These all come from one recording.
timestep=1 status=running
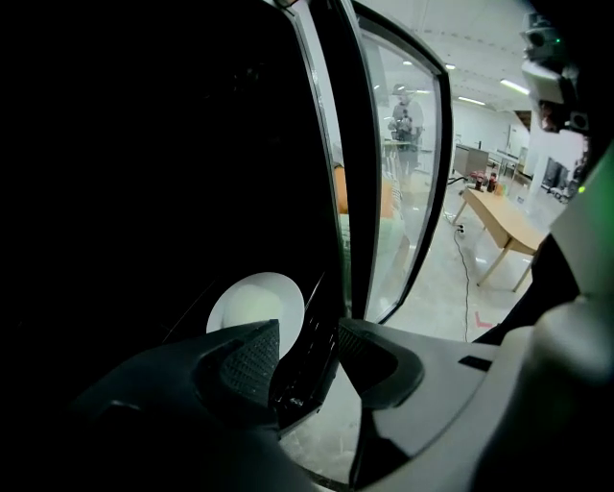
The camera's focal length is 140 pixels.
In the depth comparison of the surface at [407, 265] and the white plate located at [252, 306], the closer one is the white plate located at [252, 306].
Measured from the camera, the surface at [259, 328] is 73mm away.
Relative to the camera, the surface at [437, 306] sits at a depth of 676mm.
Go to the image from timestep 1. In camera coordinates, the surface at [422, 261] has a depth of 483mm.
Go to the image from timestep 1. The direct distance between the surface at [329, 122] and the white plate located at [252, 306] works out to 249mm.
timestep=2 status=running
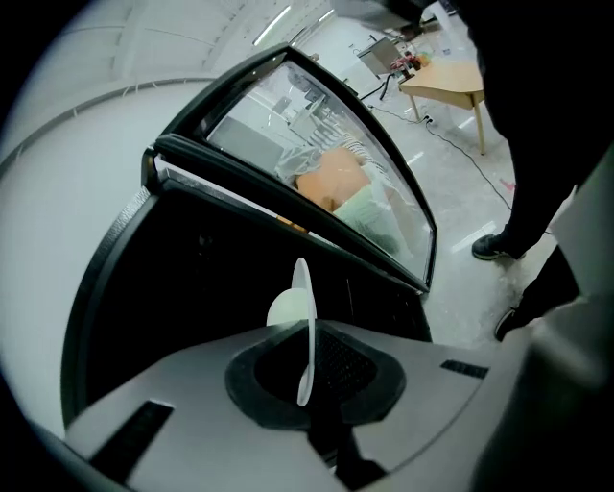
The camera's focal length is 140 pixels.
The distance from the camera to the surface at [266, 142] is 201mm.
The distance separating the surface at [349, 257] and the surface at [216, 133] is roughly 328mm.
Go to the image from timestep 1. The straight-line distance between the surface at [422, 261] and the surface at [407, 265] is 64mm.
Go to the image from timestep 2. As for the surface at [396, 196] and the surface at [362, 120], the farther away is the surface at [396, 196].
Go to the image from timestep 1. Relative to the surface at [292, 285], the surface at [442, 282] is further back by 570mm.
